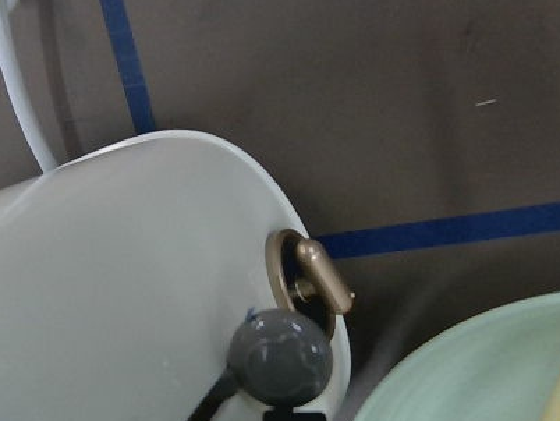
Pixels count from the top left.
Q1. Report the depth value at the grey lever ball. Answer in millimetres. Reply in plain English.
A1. The depth at the grey lever ball is 159 mm.

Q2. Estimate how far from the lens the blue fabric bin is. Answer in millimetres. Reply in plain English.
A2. I can't answer that: there isn't a blue fabric bin in the photo.

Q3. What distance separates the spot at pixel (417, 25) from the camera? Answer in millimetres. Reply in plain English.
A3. The camera sees the spot at pixel (417, 25) at a depth of 217 mm.

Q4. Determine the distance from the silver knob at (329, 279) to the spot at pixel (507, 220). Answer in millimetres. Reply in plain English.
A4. The segment joining the silver knob at (329, 279) and the spot at pixel (507, 220) has a length of 70 mm.

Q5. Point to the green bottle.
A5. I don't see the green bottle anywhere in the frame.

